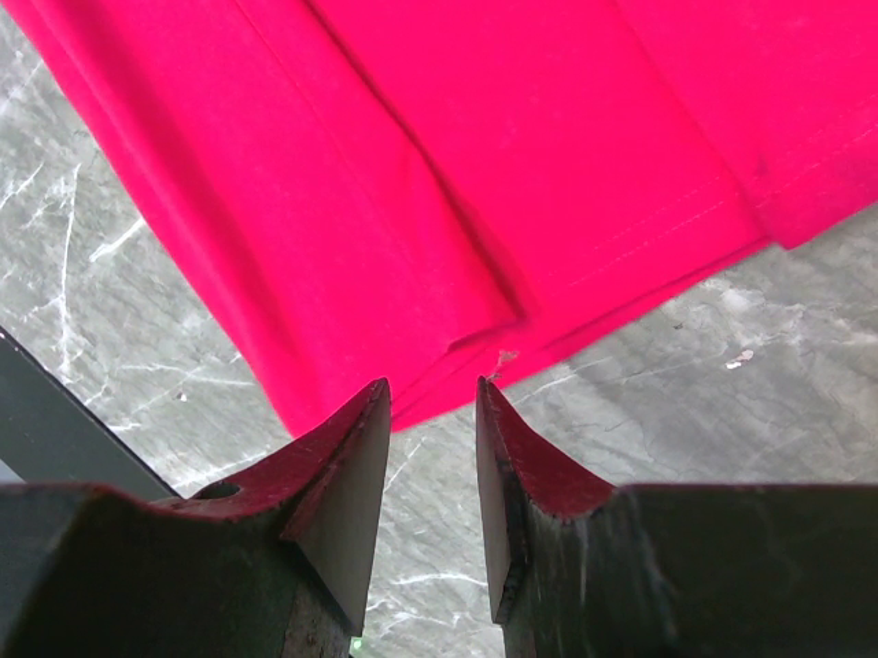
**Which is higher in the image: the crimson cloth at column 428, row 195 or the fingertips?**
The crimson cloth at column 428, row 195

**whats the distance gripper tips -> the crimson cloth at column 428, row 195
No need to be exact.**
About 7 centimetres

